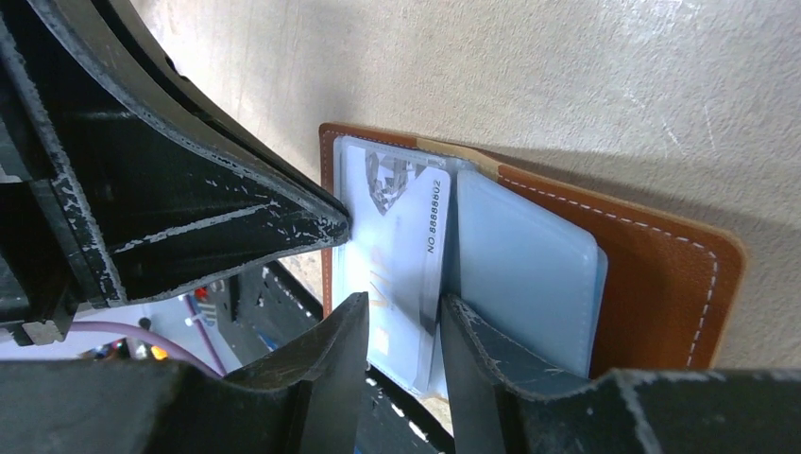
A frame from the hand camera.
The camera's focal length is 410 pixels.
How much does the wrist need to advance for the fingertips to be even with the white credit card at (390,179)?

~31 mm

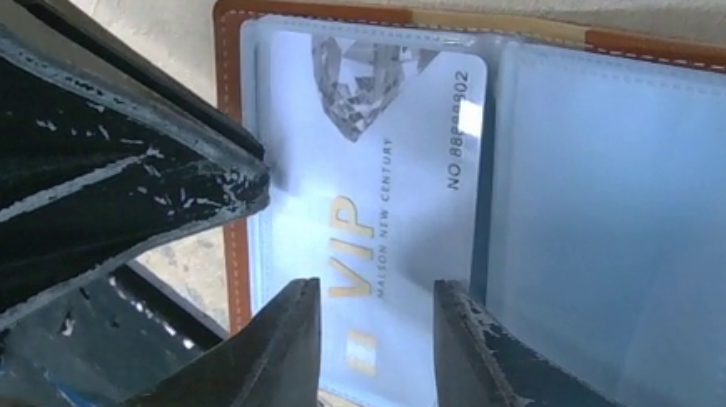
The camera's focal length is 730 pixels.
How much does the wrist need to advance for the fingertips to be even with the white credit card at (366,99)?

~36 mm

